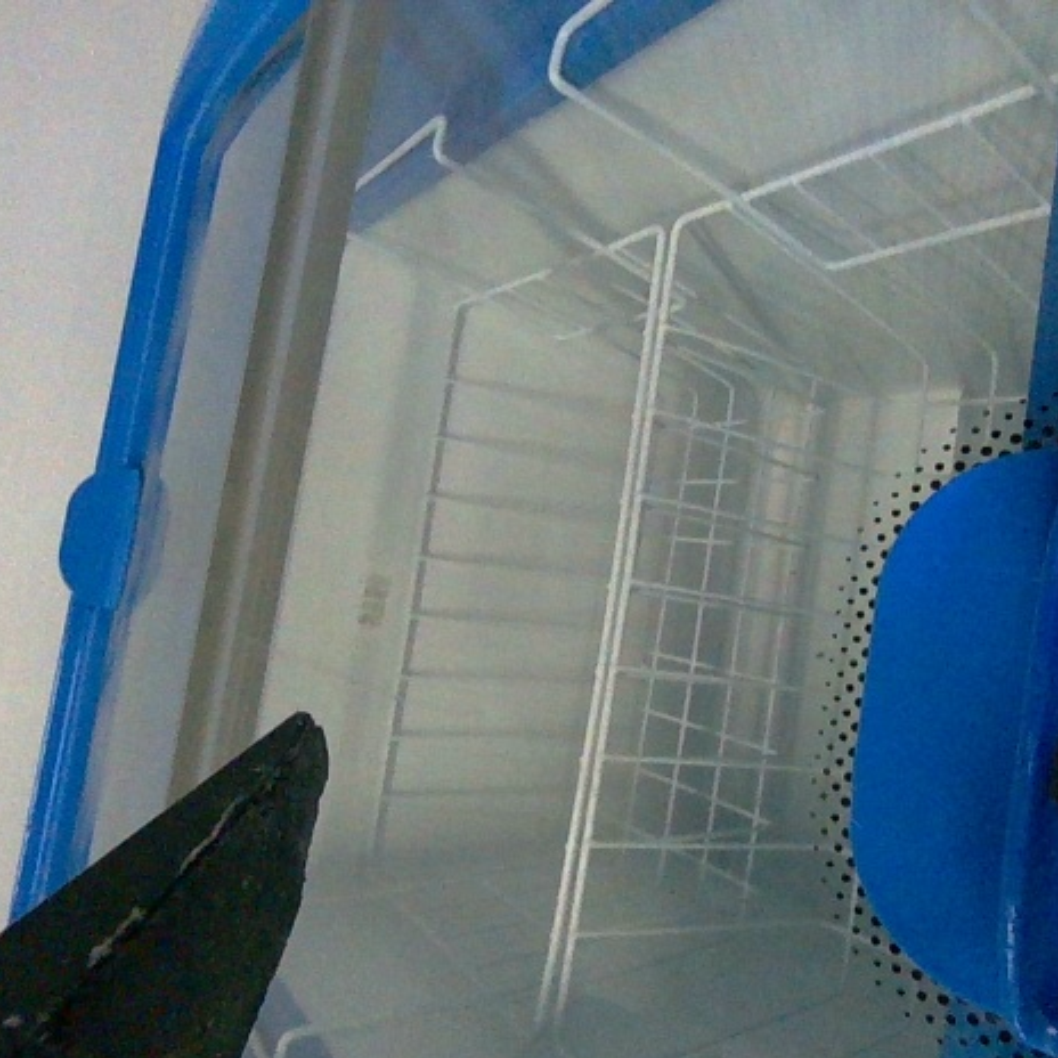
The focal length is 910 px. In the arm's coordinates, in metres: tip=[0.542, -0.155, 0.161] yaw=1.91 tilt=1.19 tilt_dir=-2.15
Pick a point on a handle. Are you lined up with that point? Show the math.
Handle: pixel (993, 776)
Spot straight below the gripper: (902, 771)
Error right in the picture ≈ 0.013 m
Error up in the picture ≈ -0.001 m
Picture right, in the arm's axes = (cos(yaw), sin(yaw)) = (cos(1.91), sin(1.91)) = (-0.333, 0.943)
Picture up, in the arm's axes = (-sin(yaw), cos(yaw)) = (-0.943, -0.333)
Move = error right × picture right + error up × picture up = 0.013 × (-0.333, 0.943) + (-0.001) × (-0.943, -0.333) = (-0.003, 0.013) m
Target = tip + move = (0.542, -0.155) + (-0.003, 0.013) = (0.539, -0.142) m
Distance to move = √((-0.003)² + 0.013²) = 0.013 m
Lined up (within 0.02 m)? 0.013 < 0.02, so yes
